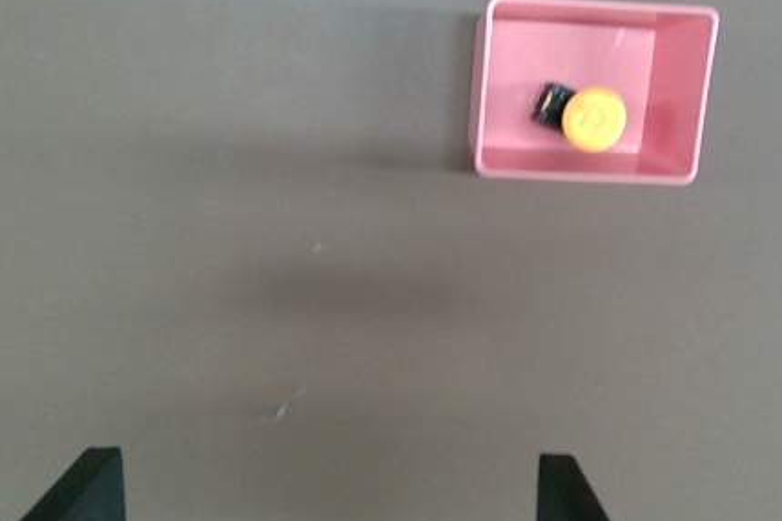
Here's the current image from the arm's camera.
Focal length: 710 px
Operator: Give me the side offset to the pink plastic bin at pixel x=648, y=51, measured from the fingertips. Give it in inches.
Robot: Right by 8.0 inches
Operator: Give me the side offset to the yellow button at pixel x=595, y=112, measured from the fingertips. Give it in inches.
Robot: Right by 5.6 inches
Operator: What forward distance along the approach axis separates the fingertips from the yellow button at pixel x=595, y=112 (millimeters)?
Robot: 276 millimeters
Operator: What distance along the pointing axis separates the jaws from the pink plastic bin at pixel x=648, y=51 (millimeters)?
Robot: 355 millimeters
